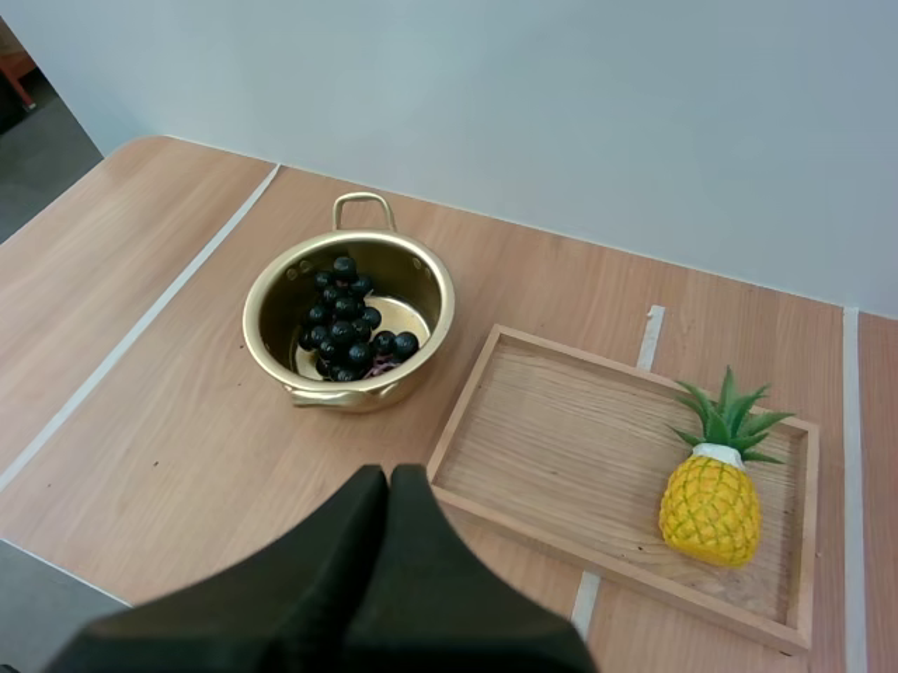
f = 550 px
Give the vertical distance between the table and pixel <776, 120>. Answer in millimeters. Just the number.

163

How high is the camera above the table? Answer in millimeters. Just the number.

396

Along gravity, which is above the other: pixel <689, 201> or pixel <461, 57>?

pixel <461, 57>

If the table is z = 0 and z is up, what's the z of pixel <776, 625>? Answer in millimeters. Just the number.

23

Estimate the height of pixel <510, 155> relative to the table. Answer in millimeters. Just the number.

82

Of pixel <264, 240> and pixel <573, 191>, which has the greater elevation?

pixel <573, 191>

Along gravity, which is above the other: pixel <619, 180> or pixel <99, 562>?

pixel <619, 180>

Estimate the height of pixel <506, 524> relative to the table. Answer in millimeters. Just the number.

21

